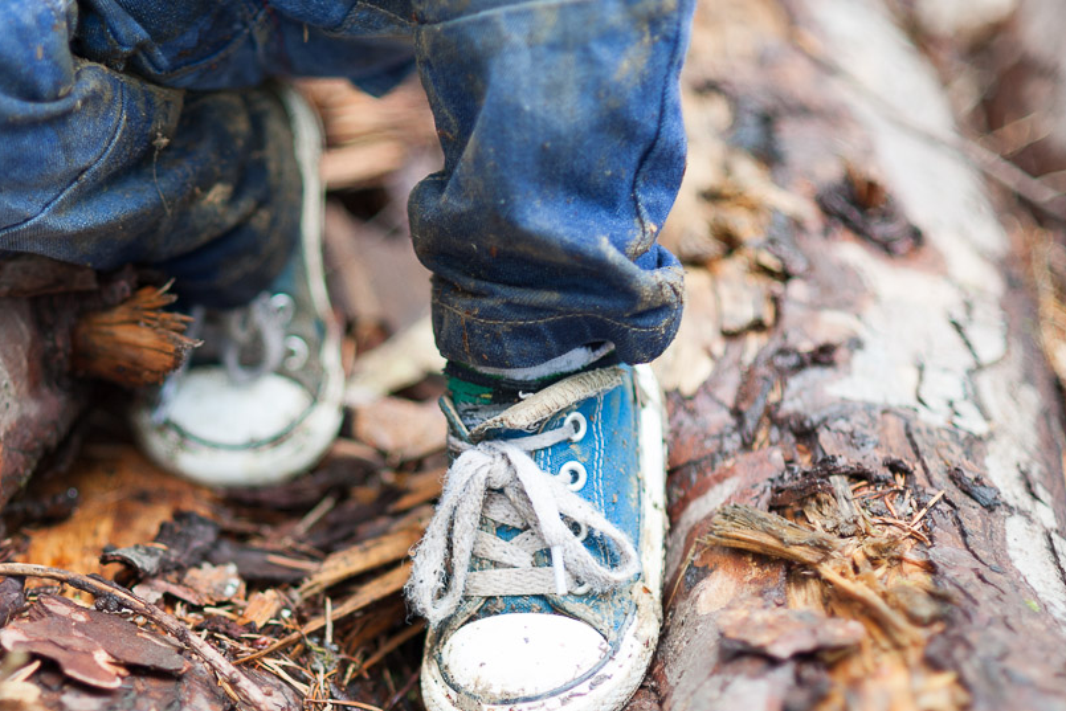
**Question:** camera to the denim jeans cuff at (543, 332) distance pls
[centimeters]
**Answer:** 37.2

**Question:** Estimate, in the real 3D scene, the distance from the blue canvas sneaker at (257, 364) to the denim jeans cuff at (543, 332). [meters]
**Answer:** 0.154

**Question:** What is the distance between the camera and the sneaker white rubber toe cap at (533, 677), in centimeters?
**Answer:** 35.7

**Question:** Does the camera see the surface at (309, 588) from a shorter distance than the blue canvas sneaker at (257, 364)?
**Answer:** Yes

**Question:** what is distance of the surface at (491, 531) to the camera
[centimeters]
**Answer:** 38.8

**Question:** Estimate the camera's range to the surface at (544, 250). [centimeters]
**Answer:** 34.6

